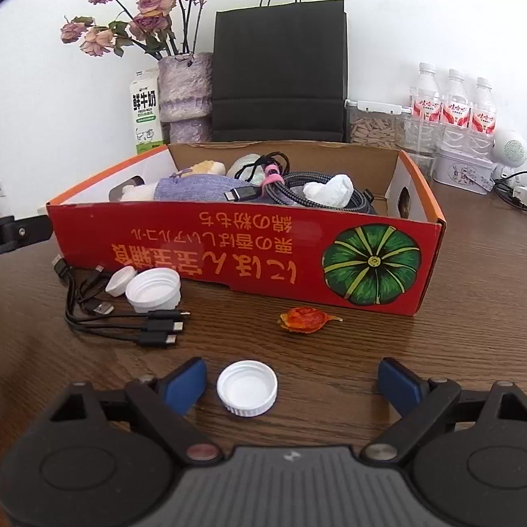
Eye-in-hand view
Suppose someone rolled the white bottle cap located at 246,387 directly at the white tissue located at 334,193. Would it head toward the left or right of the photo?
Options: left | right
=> right
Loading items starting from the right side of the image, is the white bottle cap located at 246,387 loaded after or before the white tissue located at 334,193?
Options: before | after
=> after
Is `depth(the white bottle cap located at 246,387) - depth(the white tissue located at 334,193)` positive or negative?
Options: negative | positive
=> negative
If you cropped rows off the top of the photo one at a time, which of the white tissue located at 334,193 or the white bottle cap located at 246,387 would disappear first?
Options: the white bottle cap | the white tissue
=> the white tissue
